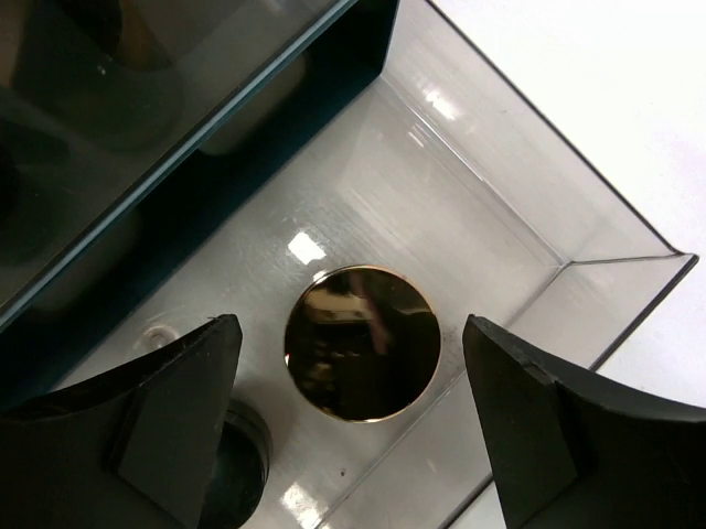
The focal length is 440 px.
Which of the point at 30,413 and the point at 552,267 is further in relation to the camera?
the point at 552,267

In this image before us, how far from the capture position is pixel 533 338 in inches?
8.06

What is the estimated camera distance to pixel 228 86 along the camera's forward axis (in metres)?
0.11

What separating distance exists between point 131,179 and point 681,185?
0.798ft

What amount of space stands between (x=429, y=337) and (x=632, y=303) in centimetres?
11.1

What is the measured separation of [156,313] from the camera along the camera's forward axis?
0.652 ft

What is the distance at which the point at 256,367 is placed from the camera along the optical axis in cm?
19.9

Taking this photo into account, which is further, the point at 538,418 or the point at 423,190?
the point at 423,190

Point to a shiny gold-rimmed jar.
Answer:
(361, 359)

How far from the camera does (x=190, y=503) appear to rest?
0.352 feet

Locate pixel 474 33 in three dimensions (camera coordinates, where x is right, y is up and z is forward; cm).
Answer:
(6.2, 11.4, 21.4)

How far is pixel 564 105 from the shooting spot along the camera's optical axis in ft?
0.70

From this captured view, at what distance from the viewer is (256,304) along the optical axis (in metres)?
0.20

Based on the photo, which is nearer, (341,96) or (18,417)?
(18,417)

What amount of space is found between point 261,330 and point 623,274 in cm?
17.5

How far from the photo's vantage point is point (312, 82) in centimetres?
20.4

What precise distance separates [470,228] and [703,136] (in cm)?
12.9

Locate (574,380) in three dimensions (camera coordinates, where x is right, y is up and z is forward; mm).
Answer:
(45, -23, 85)
